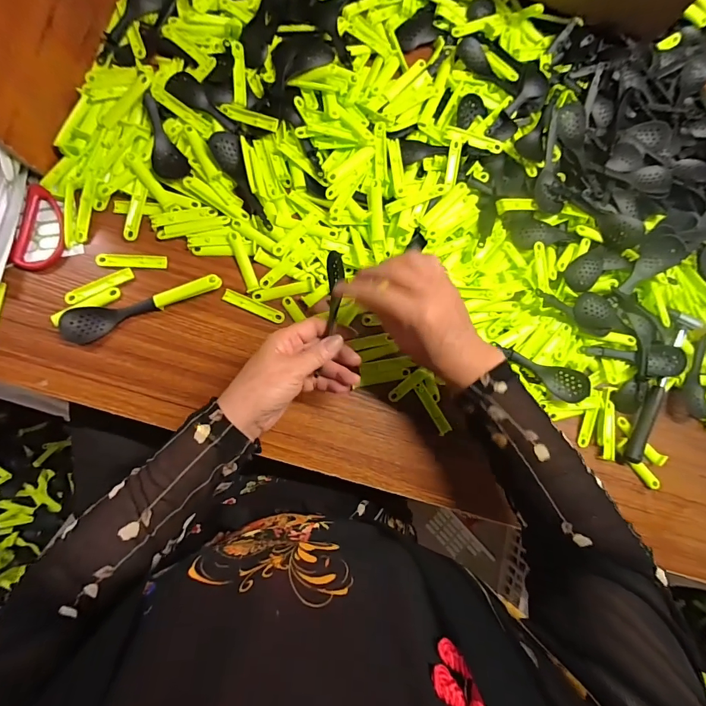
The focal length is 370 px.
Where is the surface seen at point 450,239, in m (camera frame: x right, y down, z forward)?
(0.126, -0.147, 0.483)

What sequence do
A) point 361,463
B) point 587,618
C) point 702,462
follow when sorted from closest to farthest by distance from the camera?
1. point 587,618
2. point 361,463
3. point 702,462

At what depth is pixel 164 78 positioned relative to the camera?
1.513 feet

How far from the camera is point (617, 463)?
0.495 m

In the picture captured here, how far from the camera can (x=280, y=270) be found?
455mm

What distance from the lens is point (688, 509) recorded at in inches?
19.70

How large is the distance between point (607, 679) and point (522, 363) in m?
0.313

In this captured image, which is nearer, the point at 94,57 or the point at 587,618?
the point at 587,618

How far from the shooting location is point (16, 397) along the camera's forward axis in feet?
1.998

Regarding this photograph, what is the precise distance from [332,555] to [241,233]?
1.194 feet

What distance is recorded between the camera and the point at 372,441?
1.491 ft

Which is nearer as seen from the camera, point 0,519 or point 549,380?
point 549,380

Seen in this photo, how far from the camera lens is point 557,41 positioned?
1.675 ft

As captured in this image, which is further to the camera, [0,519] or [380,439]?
[0,519]

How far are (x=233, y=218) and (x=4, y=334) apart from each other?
28.9 cm

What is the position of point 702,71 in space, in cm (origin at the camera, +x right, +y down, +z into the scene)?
(52.2, -42.1, 55.7)

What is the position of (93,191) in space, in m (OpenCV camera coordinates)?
(-0.302, -0.188, 0.434)

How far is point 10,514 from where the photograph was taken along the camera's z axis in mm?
904

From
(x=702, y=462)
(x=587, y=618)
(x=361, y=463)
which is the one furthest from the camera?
(x=702, y=462)

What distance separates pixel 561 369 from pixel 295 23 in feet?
1.831

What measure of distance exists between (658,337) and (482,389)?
309mm

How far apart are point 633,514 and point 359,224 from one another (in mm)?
516

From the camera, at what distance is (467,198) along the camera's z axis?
18.77 inches
